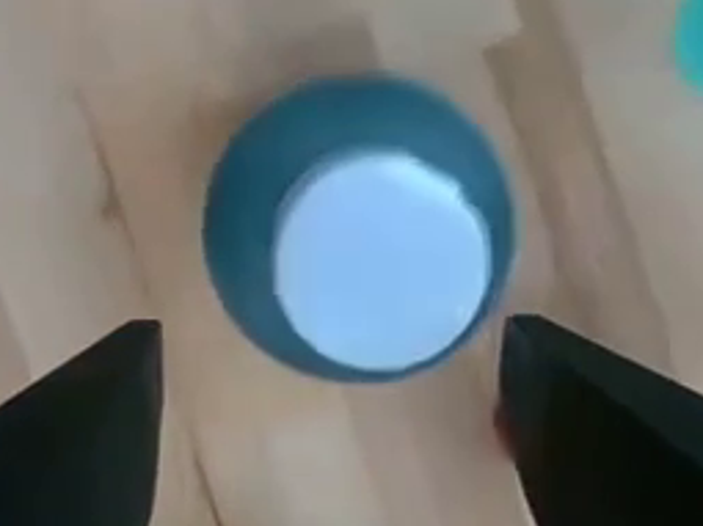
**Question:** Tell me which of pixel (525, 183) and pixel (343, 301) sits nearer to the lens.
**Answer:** pixel (343, 301)

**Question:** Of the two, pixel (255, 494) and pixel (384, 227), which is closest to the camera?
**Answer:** pixel (384, 227)

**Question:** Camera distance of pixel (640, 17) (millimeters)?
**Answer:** approx. 273 millimeters

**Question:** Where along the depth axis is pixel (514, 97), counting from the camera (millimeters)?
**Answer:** approx. 274 millimeters

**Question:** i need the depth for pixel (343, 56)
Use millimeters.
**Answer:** approx. 268 millimeters

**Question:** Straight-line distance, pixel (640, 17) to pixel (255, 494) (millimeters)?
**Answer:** approx. 190 millimeters

